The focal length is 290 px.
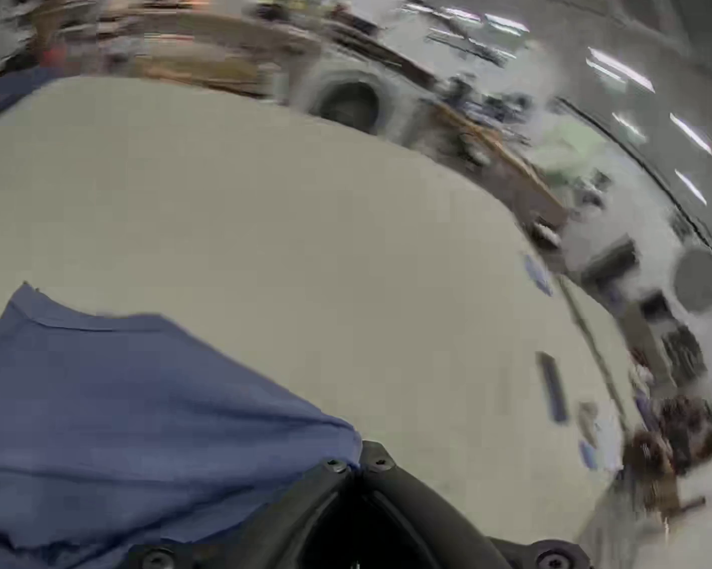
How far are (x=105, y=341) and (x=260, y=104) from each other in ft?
2.454

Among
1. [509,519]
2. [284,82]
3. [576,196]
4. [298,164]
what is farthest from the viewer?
[576,196]

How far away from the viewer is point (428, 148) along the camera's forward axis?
4.123 m

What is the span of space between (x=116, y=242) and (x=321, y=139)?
567mm

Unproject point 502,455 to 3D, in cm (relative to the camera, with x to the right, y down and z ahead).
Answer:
(22.4, 25.0, 34.1)

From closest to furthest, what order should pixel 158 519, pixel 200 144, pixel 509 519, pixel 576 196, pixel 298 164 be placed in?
pixel 158 519
pixel 509 519
pixel 200 144
pixel 298 164
pixel 576 196

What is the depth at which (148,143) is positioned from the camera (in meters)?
0.363

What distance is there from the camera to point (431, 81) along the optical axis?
3.746 feet

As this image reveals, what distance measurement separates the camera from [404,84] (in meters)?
1.130

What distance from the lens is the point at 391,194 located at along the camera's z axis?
25.51 inches

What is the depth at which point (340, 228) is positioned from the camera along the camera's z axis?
1.511 feet

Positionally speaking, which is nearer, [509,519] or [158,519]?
[158,519]

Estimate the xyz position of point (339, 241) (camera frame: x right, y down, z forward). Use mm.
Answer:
(-25, -66, 436)

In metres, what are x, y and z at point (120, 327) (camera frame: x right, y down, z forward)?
(-0.209, 0.032, 0.197)

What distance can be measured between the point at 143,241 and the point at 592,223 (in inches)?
196.13

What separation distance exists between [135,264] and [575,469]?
835mm

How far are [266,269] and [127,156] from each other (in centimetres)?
30.8

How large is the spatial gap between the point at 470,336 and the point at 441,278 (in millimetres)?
125

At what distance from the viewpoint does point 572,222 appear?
136.89 inches

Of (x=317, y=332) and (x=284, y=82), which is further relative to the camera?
(x=284, y=82)

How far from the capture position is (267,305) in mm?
304

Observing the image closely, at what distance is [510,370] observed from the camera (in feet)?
1.554

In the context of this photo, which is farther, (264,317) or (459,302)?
(459,302)
